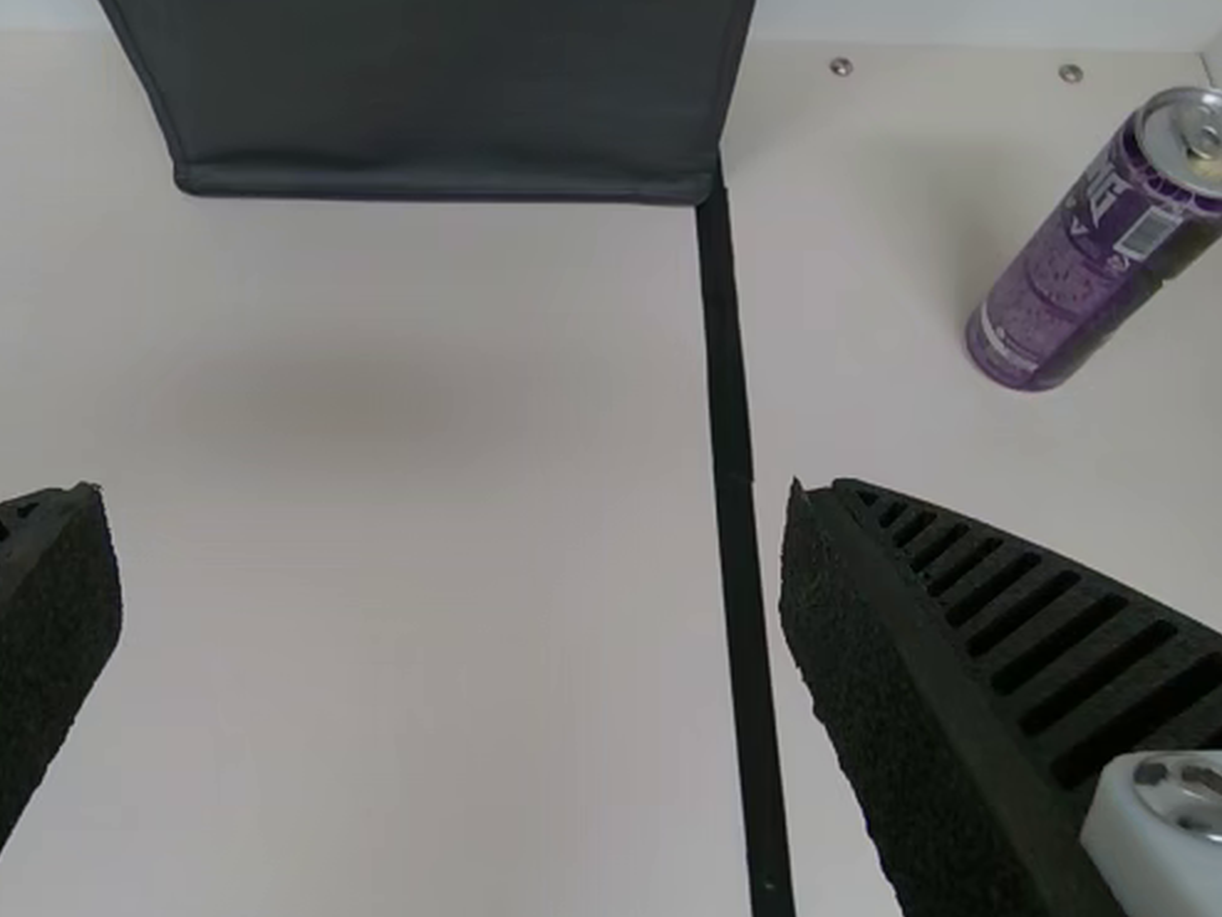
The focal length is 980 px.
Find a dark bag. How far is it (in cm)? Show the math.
Position in the image: (350, 26)
Edges: (117, 28), (744, 28)
Size in pixels = 744 - 117 = 627 px
True size: about 29.0 cm
Distance = focal length * true size / size in pixels = 980 * 29.0 / 627 = 45.3 cm
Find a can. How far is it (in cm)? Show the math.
Position in the image: (1193, 162)
Edges: (1071, 186), (1160, 285)
Size in pixels = sqrt((1160 - 1071)^2 + (285 - 186)^2) = 133 px
True size: about 5.5 cm
Distance = focal length * true size / size in pixels = 980 * 5.5 / 133 = 40.5 cm
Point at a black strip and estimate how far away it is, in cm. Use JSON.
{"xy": [729, 405], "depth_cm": 48.9}
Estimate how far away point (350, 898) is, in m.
0.390
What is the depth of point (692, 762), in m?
0.416
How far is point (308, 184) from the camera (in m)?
0.532
